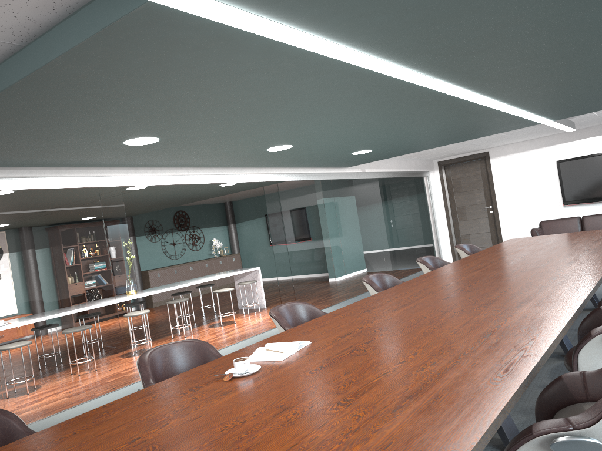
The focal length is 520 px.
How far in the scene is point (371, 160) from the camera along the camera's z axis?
24.1ft

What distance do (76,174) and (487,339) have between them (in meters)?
3.63

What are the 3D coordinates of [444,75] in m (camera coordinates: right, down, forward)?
(0.88, -0.92, 3.19)

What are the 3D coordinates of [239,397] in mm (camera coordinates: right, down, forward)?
(-210, 587, 1781)

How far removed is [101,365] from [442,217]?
7876 millimetres

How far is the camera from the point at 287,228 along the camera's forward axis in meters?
6.72

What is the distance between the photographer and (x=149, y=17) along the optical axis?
5.82 feet

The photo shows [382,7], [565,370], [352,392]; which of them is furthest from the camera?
[565,370]

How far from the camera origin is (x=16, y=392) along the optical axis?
3886 mm

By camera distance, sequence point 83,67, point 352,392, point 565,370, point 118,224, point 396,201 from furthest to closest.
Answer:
1. point 396,201
2. point 118,224
3. point 565,370
4. point 83,67
5. point 352,392

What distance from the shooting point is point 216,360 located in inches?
93.3

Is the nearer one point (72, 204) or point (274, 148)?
point (72, 204)

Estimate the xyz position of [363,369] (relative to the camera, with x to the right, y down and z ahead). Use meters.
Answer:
(0.23, 0.52, 1.88)

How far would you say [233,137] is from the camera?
13.5ft

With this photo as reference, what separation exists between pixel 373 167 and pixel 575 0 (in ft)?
20.8

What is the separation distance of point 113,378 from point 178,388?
2854 mm

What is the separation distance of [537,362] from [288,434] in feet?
2.77

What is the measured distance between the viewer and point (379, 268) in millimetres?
8532

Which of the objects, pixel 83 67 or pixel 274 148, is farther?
pixel 274 148

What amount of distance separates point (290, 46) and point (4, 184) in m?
2.85

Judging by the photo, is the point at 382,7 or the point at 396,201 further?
the point at 396,201

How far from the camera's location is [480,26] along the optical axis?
2380 mm

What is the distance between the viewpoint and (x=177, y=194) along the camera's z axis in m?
7.98
